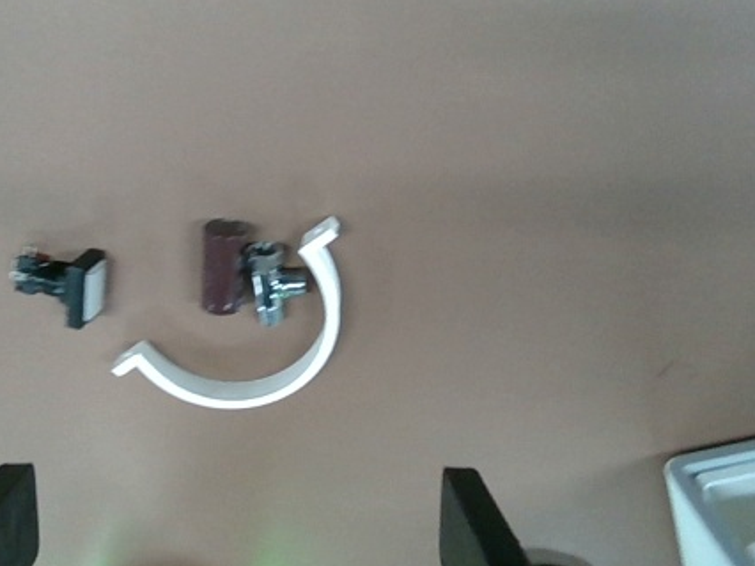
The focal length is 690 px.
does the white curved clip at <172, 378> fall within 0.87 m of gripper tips yes
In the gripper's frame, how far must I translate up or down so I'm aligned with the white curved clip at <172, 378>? 0.067 m down
